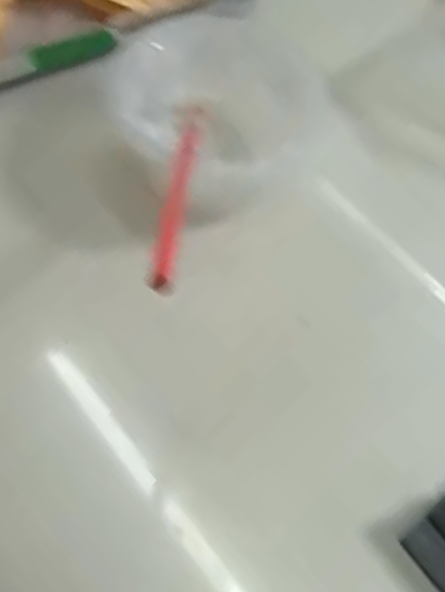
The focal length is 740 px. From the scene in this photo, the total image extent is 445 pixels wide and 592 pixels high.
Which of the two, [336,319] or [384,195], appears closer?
[336,319]

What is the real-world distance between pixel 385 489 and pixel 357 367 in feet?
0.20

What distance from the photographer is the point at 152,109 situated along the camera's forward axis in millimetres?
408

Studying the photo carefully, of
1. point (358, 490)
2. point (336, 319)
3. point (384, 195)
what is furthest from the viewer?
point (384, 195)

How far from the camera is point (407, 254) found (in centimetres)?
41.6

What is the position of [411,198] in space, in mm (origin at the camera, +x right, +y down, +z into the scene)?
(111, -58, 432)

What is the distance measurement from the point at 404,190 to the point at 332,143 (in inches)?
2.01

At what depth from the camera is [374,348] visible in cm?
38.0

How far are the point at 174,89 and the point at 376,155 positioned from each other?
0.13m

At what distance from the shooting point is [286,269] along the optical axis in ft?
1.29

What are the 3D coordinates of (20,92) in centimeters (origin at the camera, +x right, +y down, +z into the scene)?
(-12.3, -12.3, 43.6)

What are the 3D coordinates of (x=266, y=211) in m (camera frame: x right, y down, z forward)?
(0.024, -0.047, 0.404)

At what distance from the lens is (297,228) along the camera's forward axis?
0.41 meters

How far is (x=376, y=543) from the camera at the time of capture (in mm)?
331

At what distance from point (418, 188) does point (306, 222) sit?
7.9cm

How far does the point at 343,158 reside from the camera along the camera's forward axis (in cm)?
42.8

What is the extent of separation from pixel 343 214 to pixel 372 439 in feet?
0.42

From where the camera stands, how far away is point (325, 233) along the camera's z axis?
40.8 cm

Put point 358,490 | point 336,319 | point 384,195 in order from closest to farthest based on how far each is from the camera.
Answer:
1. point 358,490
2. point 336,319
3. point 384,195

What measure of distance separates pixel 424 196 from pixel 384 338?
102mm

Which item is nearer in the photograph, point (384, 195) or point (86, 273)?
point (86, 273)

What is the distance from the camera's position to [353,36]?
18.28 inches
